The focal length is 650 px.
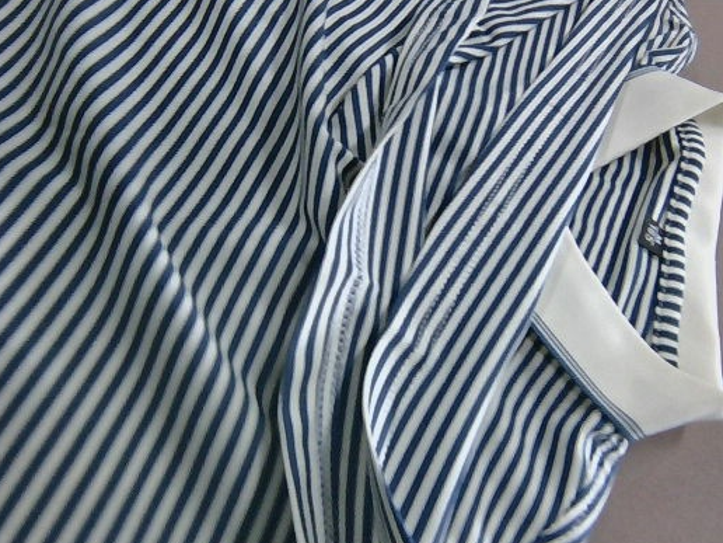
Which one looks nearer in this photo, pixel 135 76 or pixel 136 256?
pixel 136 256

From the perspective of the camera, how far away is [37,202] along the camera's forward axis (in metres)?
0.202

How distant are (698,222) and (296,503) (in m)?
0.222

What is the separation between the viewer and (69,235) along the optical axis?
20.3 centimetres

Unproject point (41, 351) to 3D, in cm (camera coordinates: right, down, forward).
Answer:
(-9.0, 2.2, 18.5)

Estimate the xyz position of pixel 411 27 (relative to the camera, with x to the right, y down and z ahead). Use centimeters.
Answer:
(2.1, -10.4, 27.3)

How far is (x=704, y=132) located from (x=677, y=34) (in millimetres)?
71

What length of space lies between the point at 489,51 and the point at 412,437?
18.5 cm

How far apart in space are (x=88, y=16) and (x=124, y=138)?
0.176 ft

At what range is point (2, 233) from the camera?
193 mm

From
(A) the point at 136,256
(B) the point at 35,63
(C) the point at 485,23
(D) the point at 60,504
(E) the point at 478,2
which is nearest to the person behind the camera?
(D) the point at 60,504

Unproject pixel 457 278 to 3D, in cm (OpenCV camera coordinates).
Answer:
(3.5, 0.3, 23.8)

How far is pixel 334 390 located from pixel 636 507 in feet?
0.400

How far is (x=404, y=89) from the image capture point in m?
0.260

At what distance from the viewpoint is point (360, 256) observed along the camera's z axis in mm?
224

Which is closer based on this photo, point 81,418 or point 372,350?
point 81,418

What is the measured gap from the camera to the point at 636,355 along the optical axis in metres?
0.248

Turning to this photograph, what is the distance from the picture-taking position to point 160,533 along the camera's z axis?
0.588 ft

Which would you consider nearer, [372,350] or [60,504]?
[60,504]

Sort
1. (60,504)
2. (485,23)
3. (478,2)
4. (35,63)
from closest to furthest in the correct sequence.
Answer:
(60,504) → (35,63) → (478,2) → (485,23)

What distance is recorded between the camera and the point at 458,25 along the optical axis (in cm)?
26.5

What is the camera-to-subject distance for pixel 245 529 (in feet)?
0.611

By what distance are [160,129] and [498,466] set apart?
0.535ft
